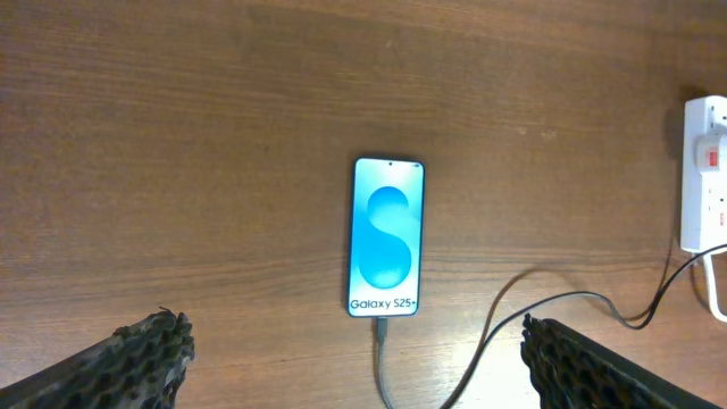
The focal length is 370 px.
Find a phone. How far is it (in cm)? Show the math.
Location: (387, 206)
Edges: (382, 316), (389, 160)
Size in pixels = √((389 − 382)² + (316 − 160)²) = 156 px
Actual size ≈ 15.7 cm
Distance from the camera = focal length × actual size ÷ size in pixels = 370 × 15.7 ÷ 156 = 37.2 cm
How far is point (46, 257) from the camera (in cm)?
29.8
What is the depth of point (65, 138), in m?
0.301
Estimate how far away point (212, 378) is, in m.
0.334
